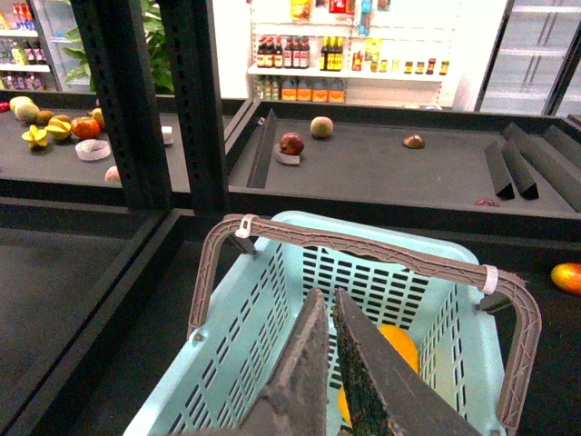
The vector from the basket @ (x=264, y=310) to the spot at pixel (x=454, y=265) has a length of 283 mm.
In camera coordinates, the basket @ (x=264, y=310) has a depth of 496 mm.
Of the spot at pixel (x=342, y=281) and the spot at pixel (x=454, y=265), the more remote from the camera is the spot at pixel (x=342, y=281).
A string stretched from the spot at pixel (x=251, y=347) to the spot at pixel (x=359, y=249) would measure 241 mm.
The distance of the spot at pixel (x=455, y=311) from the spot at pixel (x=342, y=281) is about 170 mm.
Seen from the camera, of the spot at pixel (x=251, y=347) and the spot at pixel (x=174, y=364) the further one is the spot at pixel (x=251, y=347).
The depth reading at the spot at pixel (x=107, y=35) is 617 mm.
